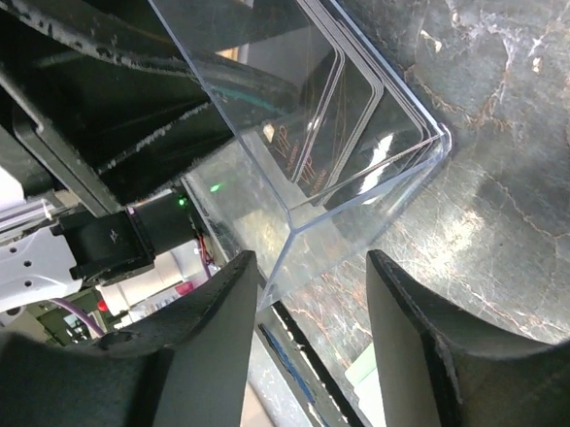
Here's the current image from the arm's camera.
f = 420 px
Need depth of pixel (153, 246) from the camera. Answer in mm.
About 478 millimeters.
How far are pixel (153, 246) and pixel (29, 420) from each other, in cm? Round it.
About 46 centimeters.
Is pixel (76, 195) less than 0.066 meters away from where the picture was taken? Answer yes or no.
No.
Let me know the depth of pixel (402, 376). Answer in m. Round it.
About 0.09 meters.
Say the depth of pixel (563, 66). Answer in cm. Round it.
About 9 centimeters.
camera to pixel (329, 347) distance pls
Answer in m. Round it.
About 0.32 meters.
